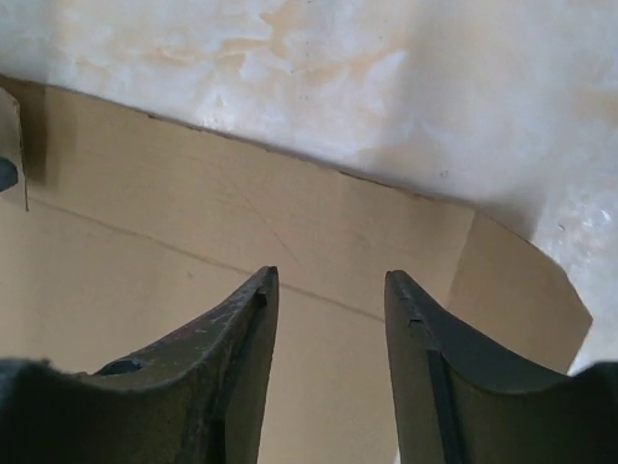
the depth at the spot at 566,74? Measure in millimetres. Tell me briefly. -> I'd estimate 168 mm.
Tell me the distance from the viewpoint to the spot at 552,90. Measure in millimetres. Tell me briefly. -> About 171 mm from the camera.
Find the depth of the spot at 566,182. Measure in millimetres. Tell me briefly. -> About 178 mm from the camera.
